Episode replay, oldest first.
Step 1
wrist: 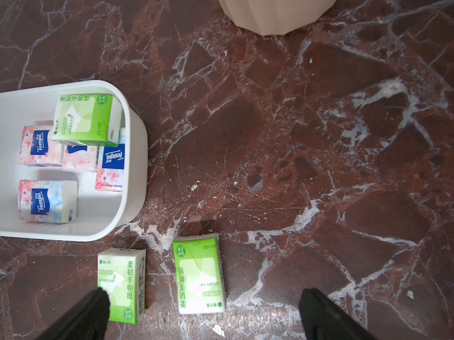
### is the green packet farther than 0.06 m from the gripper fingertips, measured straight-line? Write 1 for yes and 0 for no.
1

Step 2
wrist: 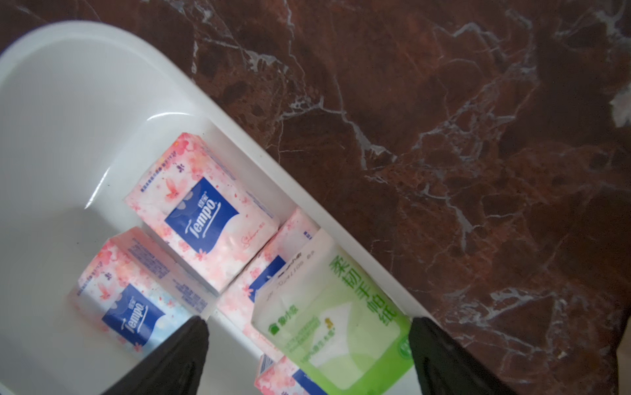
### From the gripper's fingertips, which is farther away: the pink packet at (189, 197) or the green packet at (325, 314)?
the pink packet

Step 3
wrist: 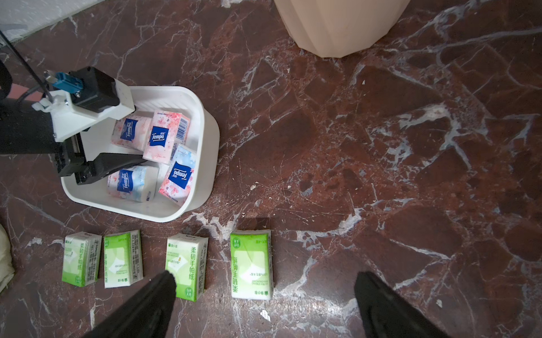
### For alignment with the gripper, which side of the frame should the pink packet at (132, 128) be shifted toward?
right

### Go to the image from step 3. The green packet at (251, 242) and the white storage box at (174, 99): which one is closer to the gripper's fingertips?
the green packet

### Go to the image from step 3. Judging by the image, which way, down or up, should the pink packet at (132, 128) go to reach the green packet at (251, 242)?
down

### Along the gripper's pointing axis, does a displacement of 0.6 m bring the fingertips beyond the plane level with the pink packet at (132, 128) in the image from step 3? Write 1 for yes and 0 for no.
1

